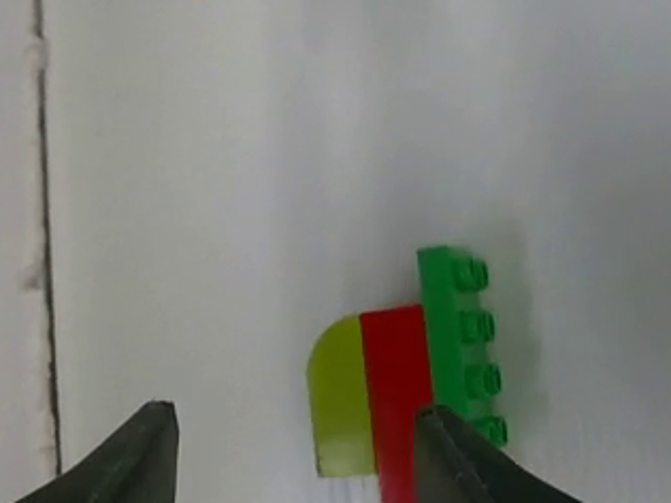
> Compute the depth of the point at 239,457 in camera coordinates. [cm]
29
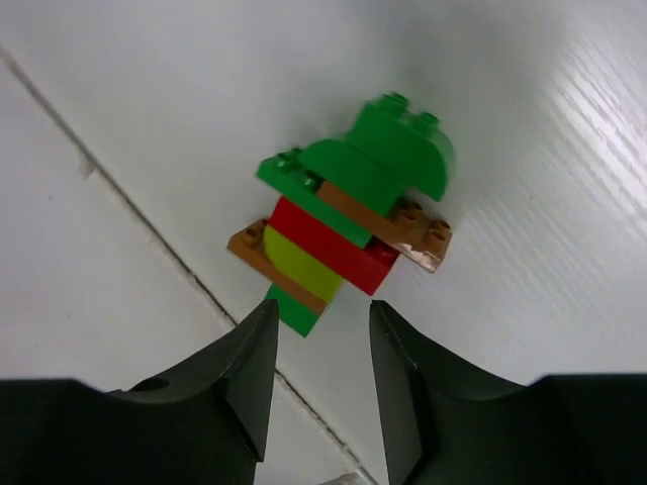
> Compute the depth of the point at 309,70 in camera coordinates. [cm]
19
